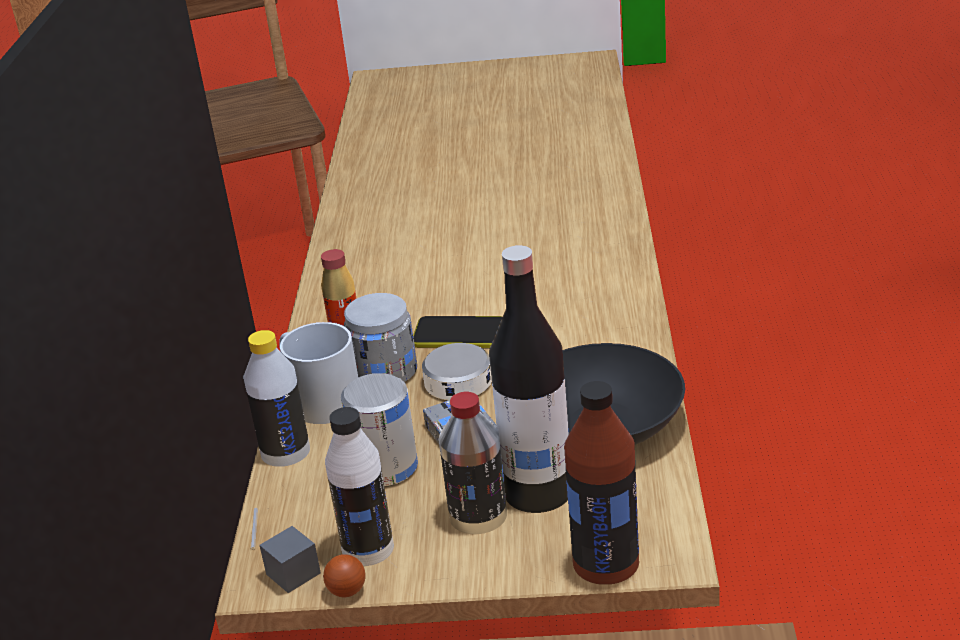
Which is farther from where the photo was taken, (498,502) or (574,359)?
(574,359)

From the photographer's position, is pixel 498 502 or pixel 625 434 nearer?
pixel 625 434

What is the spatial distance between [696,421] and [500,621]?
27.23 inches

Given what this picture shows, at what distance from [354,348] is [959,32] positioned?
11.563ft

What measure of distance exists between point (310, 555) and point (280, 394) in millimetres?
213

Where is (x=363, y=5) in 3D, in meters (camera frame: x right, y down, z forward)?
(-0.220, -0.594, 2.563)

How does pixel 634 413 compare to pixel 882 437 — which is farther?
pixel 882 437

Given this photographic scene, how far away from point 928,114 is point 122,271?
2752 mm

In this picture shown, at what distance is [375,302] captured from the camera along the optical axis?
1687 mm

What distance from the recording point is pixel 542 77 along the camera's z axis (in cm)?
251.5

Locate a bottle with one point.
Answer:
(601,491)

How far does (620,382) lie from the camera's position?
1.633 m

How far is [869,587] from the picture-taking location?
2403 mm

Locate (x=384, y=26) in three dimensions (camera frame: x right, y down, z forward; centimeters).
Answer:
(-18.2, -55.8, 258.4)

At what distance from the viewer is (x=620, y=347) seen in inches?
64.44

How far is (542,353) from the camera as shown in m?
1.370

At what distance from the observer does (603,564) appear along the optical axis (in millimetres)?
1349

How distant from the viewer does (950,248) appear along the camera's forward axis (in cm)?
336.6
